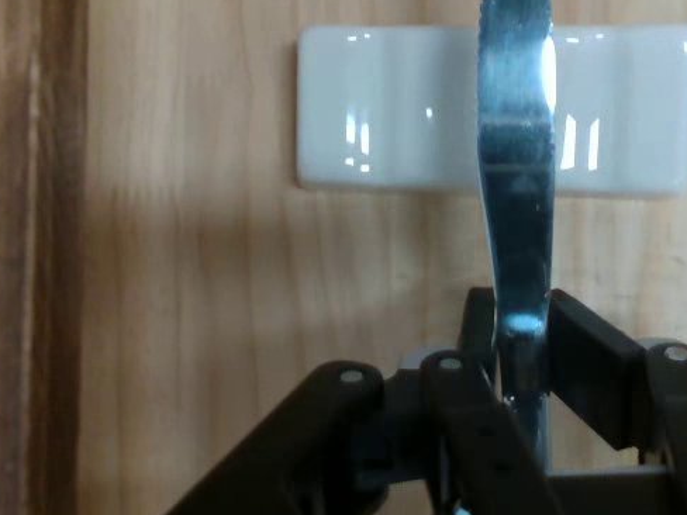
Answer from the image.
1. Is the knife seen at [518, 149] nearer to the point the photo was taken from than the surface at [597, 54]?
Yes.
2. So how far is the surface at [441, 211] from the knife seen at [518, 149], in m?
0.08
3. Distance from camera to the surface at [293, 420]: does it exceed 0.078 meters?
Yes.
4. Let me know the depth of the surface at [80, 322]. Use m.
0.16
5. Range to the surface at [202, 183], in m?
0.25
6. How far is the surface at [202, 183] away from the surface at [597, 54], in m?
0.12
